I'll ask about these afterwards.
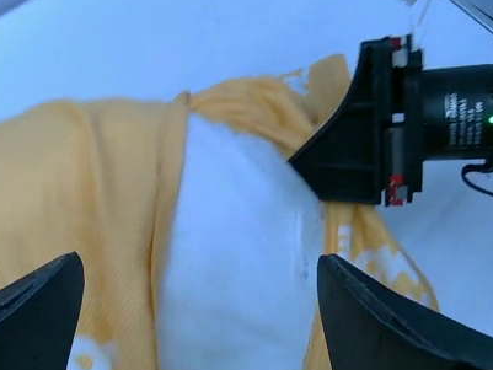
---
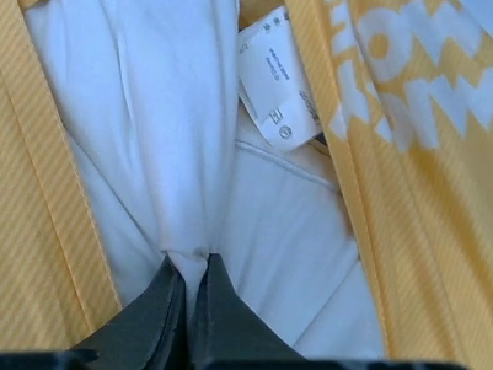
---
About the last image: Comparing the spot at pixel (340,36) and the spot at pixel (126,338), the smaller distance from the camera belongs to the spot at pixel (126,338).
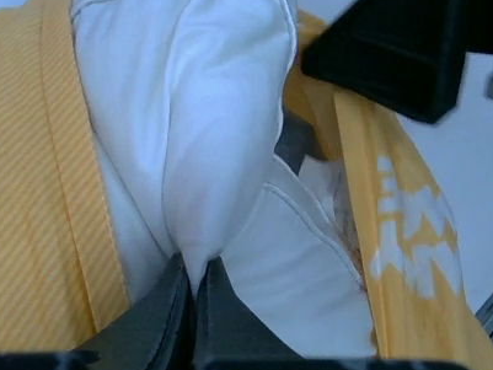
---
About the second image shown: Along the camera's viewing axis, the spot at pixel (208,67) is 15.7 centimetres out.
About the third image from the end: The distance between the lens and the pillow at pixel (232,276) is 26.6 centimetres.
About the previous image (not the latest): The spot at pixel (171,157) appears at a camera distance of 14.5 centimetres.
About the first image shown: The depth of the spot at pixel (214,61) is 58.1 centimetres.
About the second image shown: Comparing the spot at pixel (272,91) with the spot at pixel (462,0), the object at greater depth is the spot at pixel (462,0).
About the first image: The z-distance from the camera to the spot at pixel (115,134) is 29.3 centimetres.
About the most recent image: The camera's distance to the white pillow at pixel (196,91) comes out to 15.7 centimetres.
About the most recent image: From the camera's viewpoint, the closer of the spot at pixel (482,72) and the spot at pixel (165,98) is the spot at pixel (165,98).
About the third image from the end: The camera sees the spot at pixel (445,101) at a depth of 27.9 centimetres.
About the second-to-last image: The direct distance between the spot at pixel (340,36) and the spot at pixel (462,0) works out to 27.3 centimetres.
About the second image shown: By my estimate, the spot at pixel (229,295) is 10.6 centimetres from the camera.
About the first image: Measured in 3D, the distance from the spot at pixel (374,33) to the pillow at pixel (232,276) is 45.8 centimetres.
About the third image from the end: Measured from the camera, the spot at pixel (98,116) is 31.5 centimetres away.
